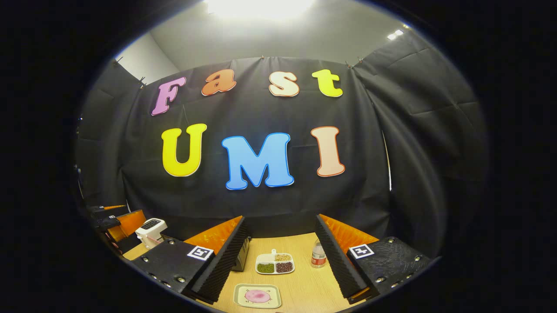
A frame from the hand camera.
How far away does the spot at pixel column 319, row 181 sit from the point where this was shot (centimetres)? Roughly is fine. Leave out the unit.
70
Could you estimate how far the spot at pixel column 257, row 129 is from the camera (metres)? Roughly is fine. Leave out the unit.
0.68
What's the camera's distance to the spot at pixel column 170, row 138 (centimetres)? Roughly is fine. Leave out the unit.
61
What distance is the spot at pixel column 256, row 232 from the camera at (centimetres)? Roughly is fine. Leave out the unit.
66
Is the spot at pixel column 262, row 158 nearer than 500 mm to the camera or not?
no
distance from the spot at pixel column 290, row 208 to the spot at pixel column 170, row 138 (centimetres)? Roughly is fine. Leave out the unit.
80
